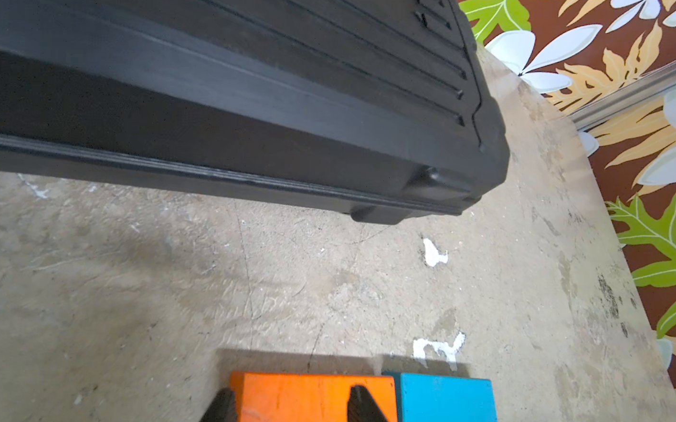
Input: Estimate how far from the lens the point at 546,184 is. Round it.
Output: Approximately 49 cm.
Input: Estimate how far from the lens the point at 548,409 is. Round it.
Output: Approximately 30 cm.
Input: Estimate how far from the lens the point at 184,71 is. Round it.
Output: Approximately 9 cm.
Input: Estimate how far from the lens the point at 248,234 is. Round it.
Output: Approximately 16 cm.
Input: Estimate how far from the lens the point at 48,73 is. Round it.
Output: Approximately 7 cm.
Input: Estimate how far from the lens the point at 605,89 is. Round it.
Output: Approximately 72 cm.
